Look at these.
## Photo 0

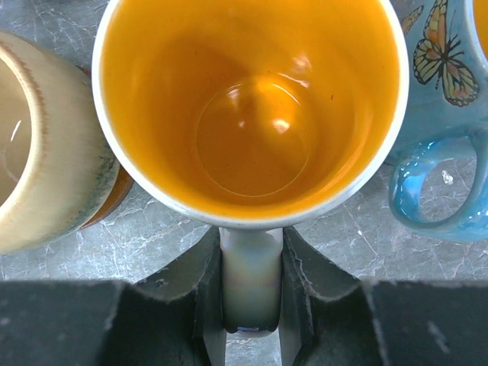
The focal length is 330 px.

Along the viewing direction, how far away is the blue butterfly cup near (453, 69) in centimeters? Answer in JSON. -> {"answer_cm": 11.3}
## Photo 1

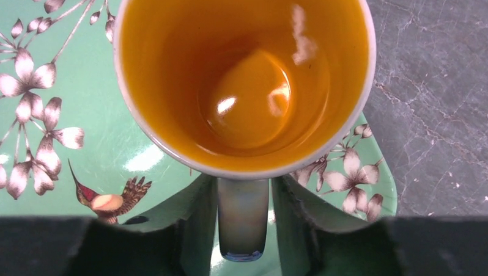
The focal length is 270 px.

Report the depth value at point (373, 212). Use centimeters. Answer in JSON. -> {"answer_cm": 20.1}
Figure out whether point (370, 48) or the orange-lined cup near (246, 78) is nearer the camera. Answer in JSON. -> {"answer": "point (370, 48)"}
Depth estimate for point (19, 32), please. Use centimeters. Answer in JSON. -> {"answer_cm": 20.7}
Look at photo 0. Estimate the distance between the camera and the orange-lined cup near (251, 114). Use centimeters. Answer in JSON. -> {"answer_cm": 15.5}
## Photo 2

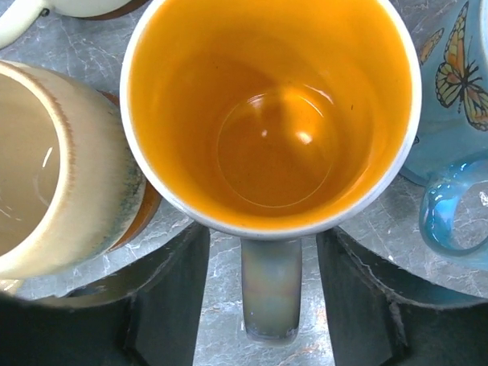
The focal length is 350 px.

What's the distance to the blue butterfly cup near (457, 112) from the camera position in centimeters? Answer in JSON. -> {"answer_cm": 12.7}
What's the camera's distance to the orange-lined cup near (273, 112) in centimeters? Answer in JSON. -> {"answer_cm": 17.8}
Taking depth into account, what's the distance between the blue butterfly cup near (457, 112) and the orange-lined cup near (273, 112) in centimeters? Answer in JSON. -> {"answer_cm": 8.4}
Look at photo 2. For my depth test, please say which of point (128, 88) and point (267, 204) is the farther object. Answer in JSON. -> {"answer": "point (267, 204)"}
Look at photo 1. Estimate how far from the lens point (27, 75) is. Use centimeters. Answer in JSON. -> {"answer_cm": 20.6}
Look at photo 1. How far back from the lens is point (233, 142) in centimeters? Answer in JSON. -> {"answer_cm": 14.7}
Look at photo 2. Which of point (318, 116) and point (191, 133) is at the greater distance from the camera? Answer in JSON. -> {"answer": "point (318, 116)"}
